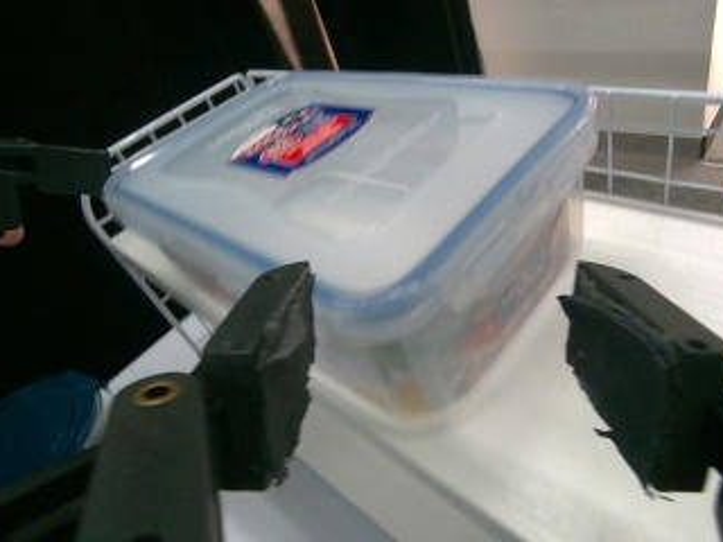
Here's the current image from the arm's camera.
the spot at pixel (330, 439) camera distance ... 399 millimetres
the spot at pixel (132, 398) z-depth ... 66 millimetres
estimated depth of the spot at pixel (615, 409) ... 79 millimetres
nearer the camera, the spot at pixel (392, 156) or the spot at pixel (717, 120) ... The spot at pixel (392, 156)
the spot at pixel (175, 215) depth value ... 208 millimetres
